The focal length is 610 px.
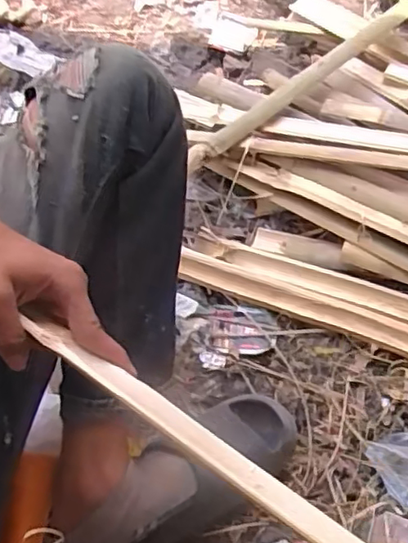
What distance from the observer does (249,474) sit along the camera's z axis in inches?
15.13

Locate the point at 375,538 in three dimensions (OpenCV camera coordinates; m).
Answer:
(0.200, 0.312, 0.676)

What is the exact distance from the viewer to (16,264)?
1.466ft

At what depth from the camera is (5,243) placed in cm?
46.0

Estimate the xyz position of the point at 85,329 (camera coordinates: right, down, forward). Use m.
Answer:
(-0.085, 0.043, 0.452)

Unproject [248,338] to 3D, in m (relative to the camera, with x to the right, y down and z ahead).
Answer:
(0.063, 0.092, 0.825)

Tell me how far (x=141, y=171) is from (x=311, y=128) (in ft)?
1.323

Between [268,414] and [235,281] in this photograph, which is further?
[235,281]

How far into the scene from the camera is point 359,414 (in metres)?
0.761

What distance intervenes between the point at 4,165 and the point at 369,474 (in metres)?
0.532

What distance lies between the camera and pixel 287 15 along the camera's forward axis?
43.13 inches

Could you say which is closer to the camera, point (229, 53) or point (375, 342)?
point (375, 342)

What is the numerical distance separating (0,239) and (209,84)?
63.1 centimetres

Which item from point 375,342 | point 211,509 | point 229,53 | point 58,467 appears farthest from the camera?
point 229,53

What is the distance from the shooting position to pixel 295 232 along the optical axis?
35.64 inches

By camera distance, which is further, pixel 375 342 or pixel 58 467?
pixel 375 342

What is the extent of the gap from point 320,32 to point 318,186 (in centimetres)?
33.7

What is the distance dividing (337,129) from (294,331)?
1.007 ft

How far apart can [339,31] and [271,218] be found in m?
0.365

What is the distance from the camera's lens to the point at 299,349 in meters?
0.815

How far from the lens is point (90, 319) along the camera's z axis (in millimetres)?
452

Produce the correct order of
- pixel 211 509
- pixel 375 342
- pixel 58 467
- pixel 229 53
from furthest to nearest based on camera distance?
pixel 229 53
pixel 375 342
pixel 211 509
pixel 58 467

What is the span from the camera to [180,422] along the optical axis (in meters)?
0.405
